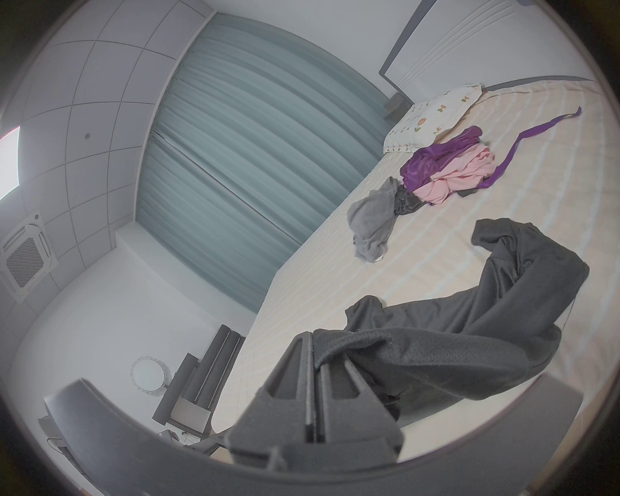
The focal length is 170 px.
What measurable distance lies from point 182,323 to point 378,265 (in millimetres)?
2922

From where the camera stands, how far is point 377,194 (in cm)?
50.6

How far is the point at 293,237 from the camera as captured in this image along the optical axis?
1881 mm

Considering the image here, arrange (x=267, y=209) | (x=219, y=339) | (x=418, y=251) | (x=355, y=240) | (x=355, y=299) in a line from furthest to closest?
(x=219, y=339)
(x=267, y=209)
(x=355, y=240)
(x=355, y=299)
(x=418, y=251)

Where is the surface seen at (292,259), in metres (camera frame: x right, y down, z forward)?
(-0.150, 0.097, 1.500)

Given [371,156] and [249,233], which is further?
[249,233]

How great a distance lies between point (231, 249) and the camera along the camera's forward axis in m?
2.087

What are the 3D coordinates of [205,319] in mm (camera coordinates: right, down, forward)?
(-1642, 1120, 2257)

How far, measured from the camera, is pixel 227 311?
240.6 cm

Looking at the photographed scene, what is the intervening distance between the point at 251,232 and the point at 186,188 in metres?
1.020

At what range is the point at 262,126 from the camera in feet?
4.392

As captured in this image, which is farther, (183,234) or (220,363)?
(183,234)

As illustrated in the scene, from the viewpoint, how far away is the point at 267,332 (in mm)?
823

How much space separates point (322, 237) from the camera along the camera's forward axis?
3.741ft

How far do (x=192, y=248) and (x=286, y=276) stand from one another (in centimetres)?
181.4

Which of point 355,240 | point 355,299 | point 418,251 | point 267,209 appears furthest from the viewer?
point 267,209

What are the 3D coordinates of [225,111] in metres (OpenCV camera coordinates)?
(-0.845, -1.375, 1.274)

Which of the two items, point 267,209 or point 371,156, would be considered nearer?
point 371,156

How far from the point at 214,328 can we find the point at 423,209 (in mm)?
3019

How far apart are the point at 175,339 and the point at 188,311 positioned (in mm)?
502

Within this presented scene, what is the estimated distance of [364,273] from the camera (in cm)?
47.5

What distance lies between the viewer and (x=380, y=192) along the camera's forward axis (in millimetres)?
512

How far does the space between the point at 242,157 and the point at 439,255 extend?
1800mm
